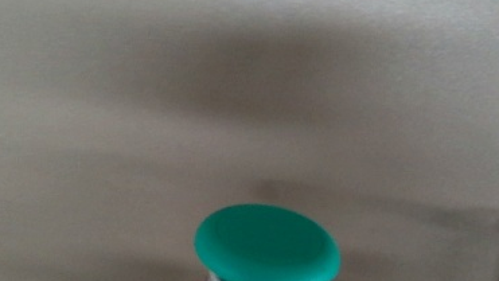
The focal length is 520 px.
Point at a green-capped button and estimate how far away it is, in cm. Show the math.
Pixel: (269, 252)
Opposite edges: (202, 222), (333, 279)
Size in the image = sqrt((333 - 202)^2 + (279 - 222)^2) = 143 px
True size: about 3.8 cm
Distance from the camera = focal length * true size / size in the image = 520 * 3.8 / 143 = 13.8 cm
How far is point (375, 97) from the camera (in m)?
0.185
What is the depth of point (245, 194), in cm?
19.9
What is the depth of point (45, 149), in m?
0.199
